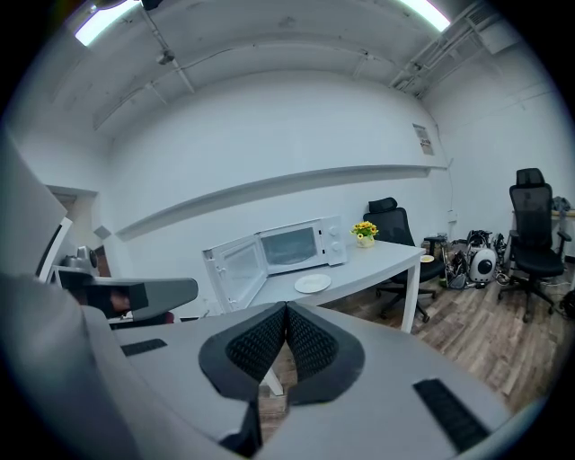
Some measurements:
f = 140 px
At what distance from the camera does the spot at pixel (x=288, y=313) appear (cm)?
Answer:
10.0cm
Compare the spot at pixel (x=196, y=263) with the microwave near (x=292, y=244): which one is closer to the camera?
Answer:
The microwave near (x=292, y=244)
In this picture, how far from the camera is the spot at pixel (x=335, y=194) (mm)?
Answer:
1460mm
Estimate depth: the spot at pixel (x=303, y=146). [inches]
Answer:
50.1in
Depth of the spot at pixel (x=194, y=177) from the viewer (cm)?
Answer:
119.9cm
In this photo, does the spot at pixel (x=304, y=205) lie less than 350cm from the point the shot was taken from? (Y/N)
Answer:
Y
